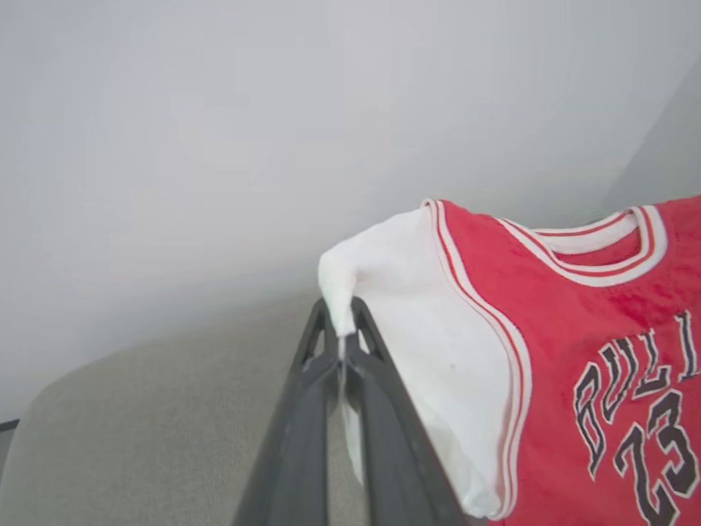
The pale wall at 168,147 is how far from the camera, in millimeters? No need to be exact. 354 mm.
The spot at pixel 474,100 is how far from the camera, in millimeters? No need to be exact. 416 mm.
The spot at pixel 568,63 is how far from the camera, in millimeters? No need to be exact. 414 mm.
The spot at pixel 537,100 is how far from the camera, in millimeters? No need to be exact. 443 mm.
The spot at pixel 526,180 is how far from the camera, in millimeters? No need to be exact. 547 mm.
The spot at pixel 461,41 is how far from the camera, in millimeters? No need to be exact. 359 mm.
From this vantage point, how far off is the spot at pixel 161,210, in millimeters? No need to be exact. 407 mm.
